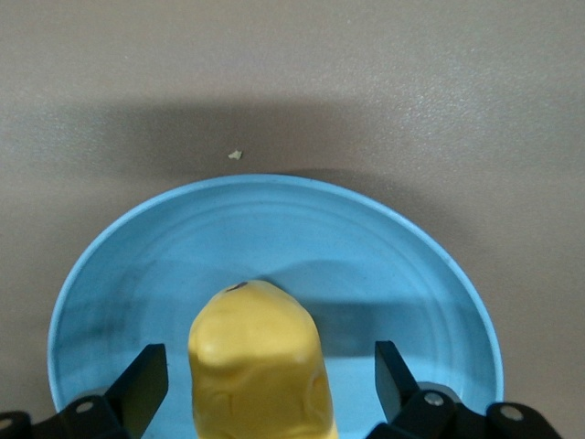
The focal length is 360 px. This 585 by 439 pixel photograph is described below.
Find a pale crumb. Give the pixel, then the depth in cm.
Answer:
[235,155], 15.5 cm

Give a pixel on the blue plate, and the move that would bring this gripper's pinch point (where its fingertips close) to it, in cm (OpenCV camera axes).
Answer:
[383,248], offset (4.9, -4.8, -1.1)

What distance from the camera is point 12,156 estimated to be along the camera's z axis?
0.163 meters

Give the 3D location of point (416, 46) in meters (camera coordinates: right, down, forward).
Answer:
(0.048, -0.069, 0.139)

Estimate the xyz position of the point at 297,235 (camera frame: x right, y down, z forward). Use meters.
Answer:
(0.001, 0.006, 0.158)

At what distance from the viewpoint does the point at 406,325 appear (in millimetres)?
165

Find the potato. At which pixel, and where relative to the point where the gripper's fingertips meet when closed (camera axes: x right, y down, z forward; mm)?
(258,361), offset (-3, -6, -30)

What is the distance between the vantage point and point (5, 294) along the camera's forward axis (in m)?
0.182

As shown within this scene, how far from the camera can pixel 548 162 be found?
0.478 feet

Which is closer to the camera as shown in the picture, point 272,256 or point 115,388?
point 115,388

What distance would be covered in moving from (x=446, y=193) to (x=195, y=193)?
0.345 feet

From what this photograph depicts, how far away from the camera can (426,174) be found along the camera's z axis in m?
0.151

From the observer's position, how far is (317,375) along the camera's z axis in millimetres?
138

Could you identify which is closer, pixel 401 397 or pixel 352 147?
pixel 401 397

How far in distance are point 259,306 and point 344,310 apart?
0.047 meters

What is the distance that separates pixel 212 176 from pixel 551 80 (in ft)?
0.472

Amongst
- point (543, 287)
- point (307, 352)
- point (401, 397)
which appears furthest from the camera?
point (543, 287)

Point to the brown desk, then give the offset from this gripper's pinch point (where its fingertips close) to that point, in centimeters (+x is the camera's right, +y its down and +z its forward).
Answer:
(292,63), offset (1.0, -12.4, -2.0)

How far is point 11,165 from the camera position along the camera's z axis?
16.4cm

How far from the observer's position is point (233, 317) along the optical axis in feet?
0.456

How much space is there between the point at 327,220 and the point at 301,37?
76 mm
